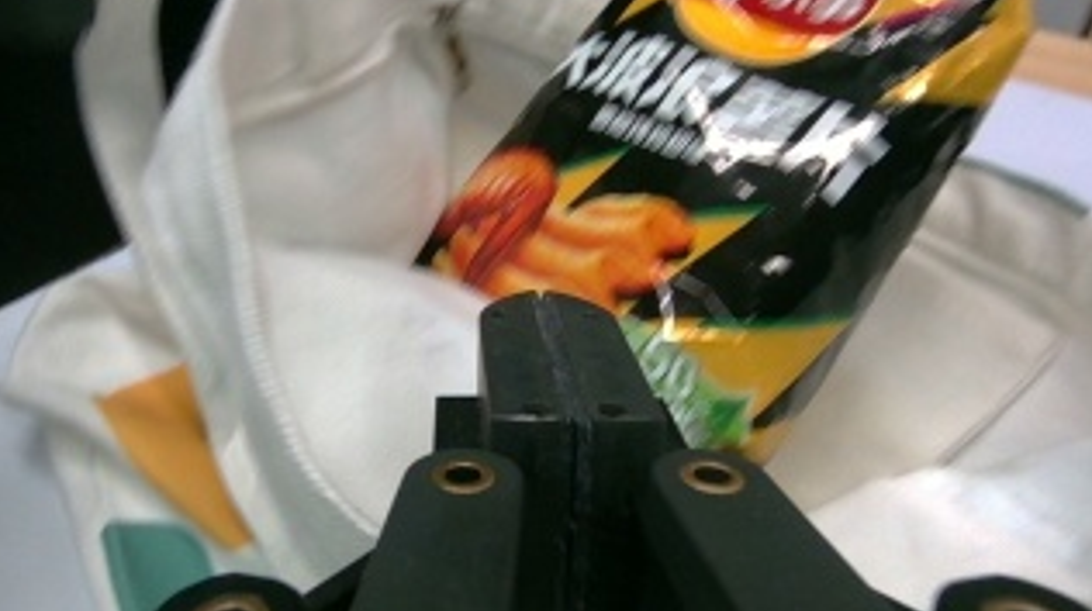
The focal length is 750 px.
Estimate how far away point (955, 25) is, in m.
0.191
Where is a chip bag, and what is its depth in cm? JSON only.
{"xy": [706, 177], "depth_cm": 20.2}
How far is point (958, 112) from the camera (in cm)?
19.3
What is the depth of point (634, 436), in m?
0.078
